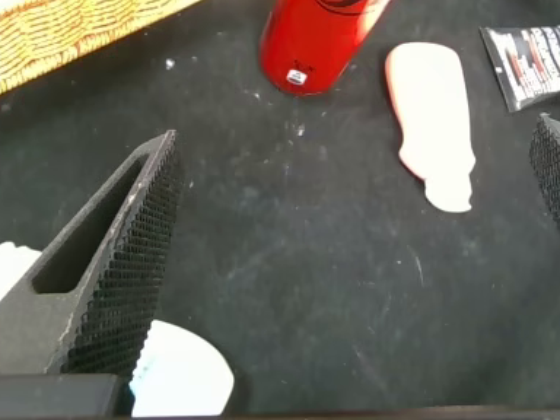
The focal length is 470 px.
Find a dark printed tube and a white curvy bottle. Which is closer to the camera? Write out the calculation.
Dark printed tube: pixel (556, 57), depth ≈ 37.4 cm
White curvy bottle: pixel (423, 63), depth ≈ 31.9 cm
Comparison: 31.9 < 37.4
Answer: white curvy bottle
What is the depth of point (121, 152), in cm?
25.7
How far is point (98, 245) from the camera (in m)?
0.086
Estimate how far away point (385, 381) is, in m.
0.258
